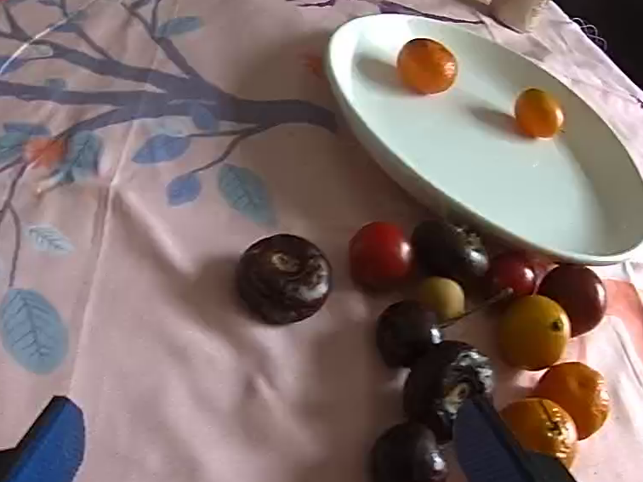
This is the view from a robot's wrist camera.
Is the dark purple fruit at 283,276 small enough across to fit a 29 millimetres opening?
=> No
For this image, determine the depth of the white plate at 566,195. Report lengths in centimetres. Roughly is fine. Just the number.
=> 32
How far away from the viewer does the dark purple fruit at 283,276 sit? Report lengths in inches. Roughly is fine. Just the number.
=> 9
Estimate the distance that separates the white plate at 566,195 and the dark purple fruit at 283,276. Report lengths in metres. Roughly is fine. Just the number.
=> 0.24
